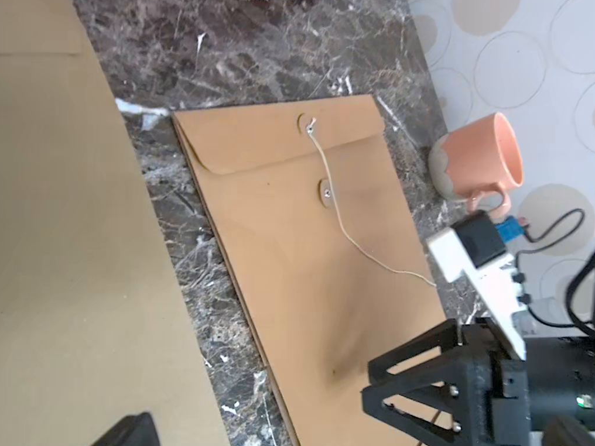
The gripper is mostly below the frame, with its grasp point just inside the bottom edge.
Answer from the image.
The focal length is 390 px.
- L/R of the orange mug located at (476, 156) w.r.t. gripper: right
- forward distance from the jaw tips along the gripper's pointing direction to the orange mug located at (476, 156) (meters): 0.383
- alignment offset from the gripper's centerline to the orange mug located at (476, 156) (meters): right: 0.156, down: 0.066
